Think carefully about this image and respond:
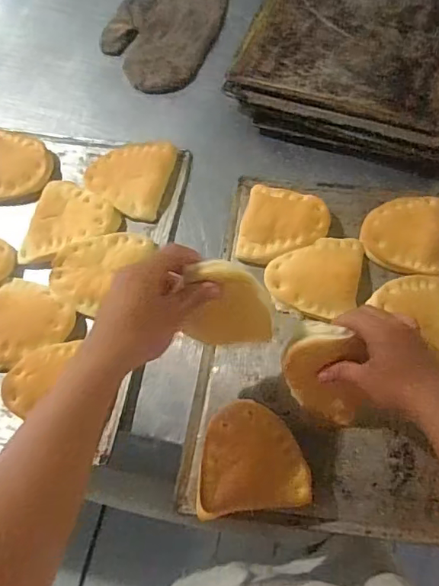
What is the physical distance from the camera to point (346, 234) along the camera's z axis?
682 millimetres

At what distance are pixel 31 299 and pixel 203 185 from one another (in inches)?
11.16

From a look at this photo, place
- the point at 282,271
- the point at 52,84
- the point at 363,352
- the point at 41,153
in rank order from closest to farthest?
the point at 363,352 → the point at 282,271 → the point at 41,153 → the point at 52,84

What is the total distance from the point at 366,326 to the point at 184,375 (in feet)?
0.831

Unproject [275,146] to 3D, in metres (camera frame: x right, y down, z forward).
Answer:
(0.093, -0.226, 0.738)

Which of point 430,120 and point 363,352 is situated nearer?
point 363,352

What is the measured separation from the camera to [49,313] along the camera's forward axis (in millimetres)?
661

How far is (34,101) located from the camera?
0.847 meters

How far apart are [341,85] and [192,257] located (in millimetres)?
416

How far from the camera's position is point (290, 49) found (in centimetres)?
74.5

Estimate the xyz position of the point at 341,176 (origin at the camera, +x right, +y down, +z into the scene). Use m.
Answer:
(0.190, -0.177, 0.715)

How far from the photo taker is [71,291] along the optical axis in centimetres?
67.1

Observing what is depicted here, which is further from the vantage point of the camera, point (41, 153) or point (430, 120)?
point (41, 153)

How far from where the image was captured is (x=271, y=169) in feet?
2.388

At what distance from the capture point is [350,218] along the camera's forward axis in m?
0.690

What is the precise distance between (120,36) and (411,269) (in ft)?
2.073

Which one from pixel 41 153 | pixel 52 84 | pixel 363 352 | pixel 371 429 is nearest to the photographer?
pixel 363 352

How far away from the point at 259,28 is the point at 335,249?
1.287ft

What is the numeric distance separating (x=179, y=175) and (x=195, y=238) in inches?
4.00

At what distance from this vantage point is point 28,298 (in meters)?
0.669

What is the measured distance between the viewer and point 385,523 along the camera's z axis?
520 mm

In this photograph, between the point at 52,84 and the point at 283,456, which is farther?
the point at 52,84

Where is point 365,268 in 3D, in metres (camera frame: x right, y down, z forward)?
(0.203, -0.034, 0.638)
